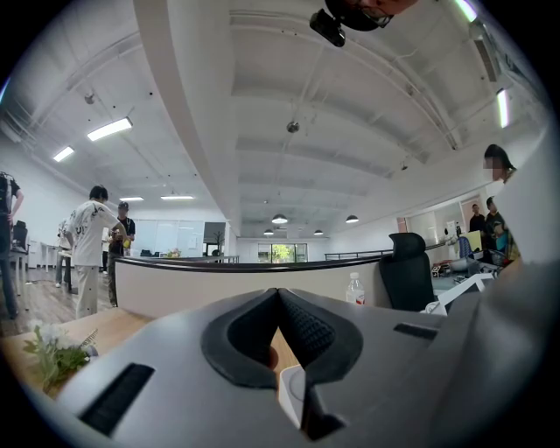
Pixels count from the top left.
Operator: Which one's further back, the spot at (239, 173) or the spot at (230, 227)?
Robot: the spot at (230, 227)
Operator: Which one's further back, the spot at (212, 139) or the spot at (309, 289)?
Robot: the spot at (212, 139)
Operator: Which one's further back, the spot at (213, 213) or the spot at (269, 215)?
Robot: the spot at (269, 215)
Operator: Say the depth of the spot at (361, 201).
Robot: approximately 5.02 m
